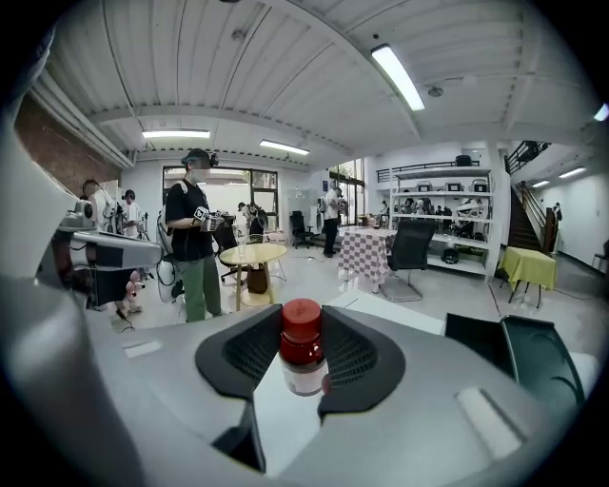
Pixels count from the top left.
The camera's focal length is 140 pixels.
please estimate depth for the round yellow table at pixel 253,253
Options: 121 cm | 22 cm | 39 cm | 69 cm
121 cm
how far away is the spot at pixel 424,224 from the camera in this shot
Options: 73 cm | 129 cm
129 cm
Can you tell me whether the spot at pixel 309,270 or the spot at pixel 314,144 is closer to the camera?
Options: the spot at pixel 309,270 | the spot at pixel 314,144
the spot at pixel 309,270
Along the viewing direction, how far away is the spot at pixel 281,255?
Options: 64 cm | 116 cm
116 cm
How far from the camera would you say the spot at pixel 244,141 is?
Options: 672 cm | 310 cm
310 cm
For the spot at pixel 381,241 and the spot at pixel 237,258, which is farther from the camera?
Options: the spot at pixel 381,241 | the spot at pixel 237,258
the spot at pixel 381,241
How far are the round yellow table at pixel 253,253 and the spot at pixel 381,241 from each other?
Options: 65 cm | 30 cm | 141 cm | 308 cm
141 cm
